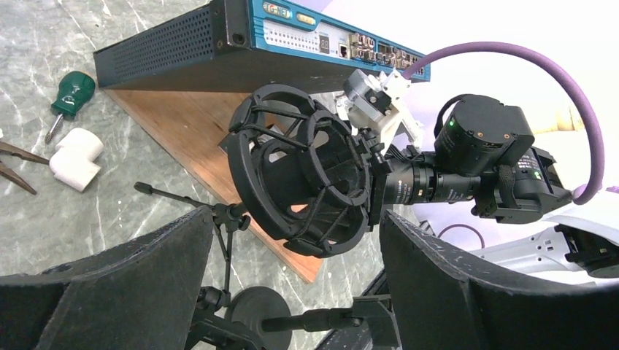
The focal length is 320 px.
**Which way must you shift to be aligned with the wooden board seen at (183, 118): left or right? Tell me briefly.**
Left, no doubt.

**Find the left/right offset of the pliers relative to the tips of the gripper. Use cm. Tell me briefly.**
30.4 cm left, approximately.

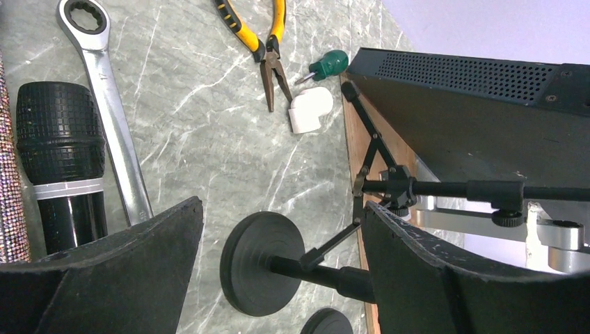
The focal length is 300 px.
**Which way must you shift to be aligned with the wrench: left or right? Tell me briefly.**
Left, no doubt.

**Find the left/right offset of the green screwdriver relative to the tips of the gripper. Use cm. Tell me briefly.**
5.3 cm right, approximately.

